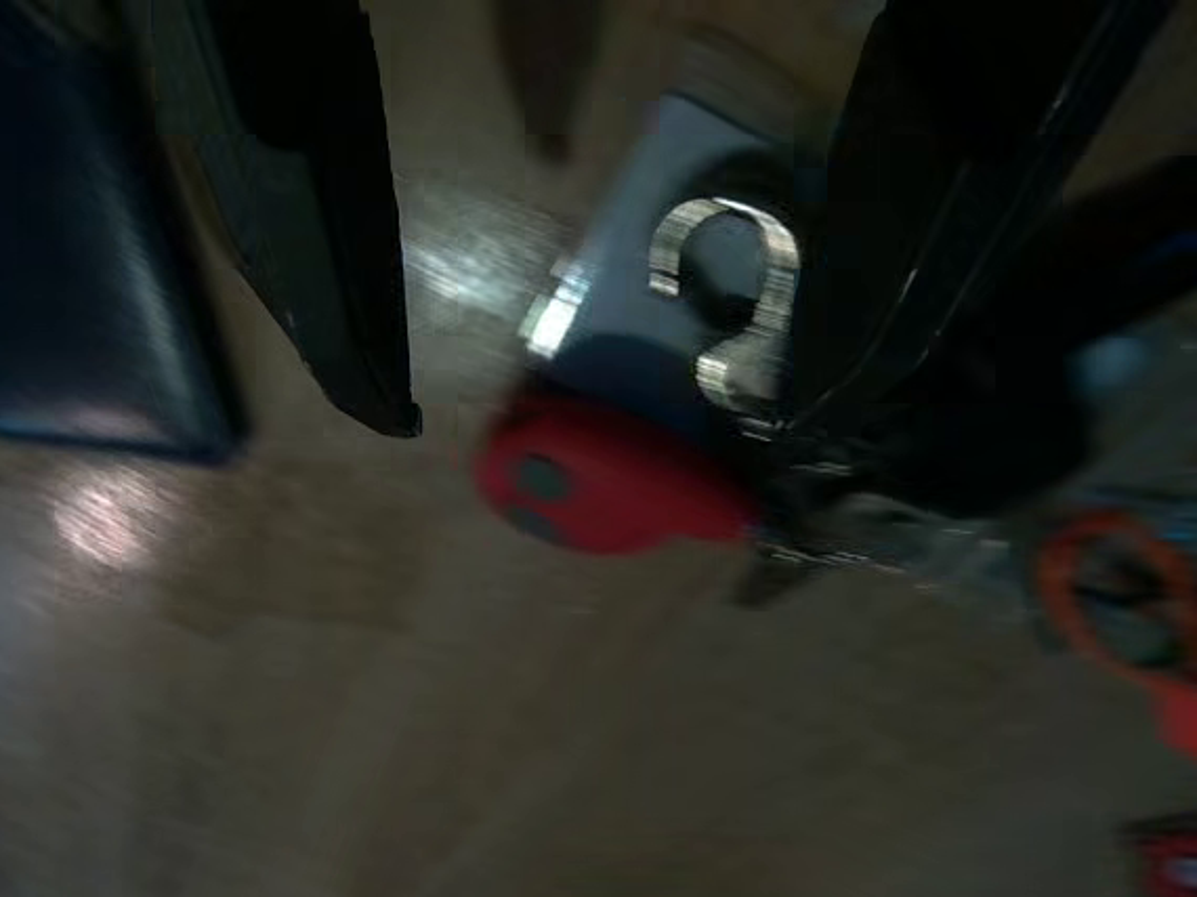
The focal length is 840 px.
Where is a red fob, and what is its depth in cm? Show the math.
Position in the image: (610, 477)
Edge pixels: (487, 436), (736, 538)
Apparent size = sqrt((736 - 487)^2 + (538 - 436)^2) = 269 px
True size ≈ 5.1 cm
Depth = focal length * true size / apparent size = 840 * 5.1 / 269 = 15.9 cm
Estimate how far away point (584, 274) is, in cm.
14.1
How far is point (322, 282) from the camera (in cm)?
7.8
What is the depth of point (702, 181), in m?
0.13
